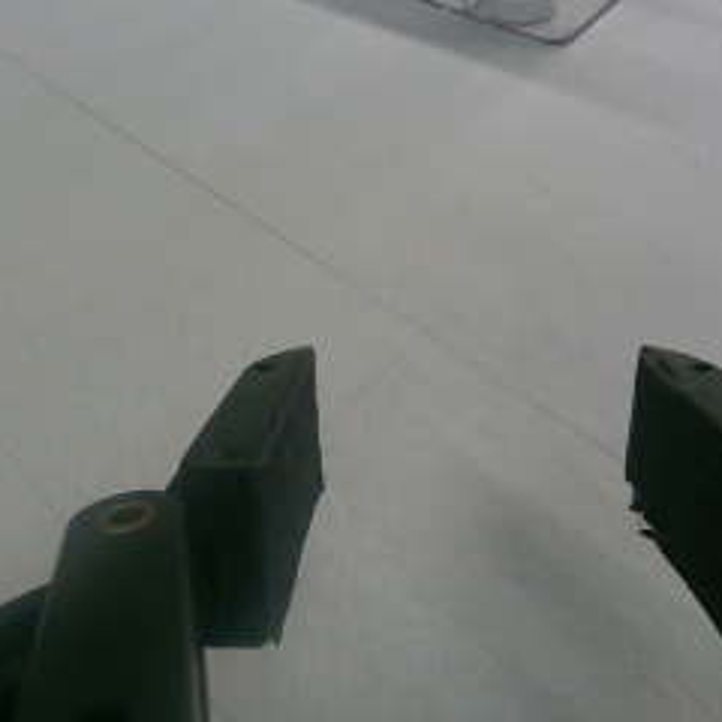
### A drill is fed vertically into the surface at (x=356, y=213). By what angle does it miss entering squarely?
~0°

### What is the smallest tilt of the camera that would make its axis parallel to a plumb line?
~34°

